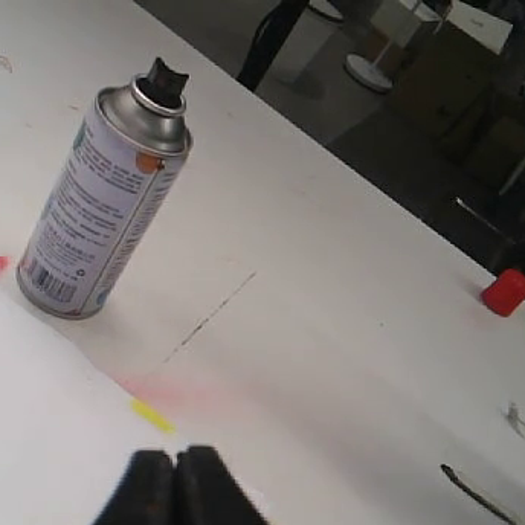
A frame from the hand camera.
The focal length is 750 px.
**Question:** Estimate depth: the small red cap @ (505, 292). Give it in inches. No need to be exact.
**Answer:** About 29 in from the camera.

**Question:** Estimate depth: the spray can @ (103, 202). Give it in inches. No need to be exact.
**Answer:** About 16 in from the camera.

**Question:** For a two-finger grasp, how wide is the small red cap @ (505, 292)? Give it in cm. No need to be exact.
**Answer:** I'd estimate 5 cm.

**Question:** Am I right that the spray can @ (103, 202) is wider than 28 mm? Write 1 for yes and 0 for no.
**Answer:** 1

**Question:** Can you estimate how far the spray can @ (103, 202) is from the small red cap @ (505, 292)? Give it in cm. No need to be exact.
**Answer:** Close to 50 cm.

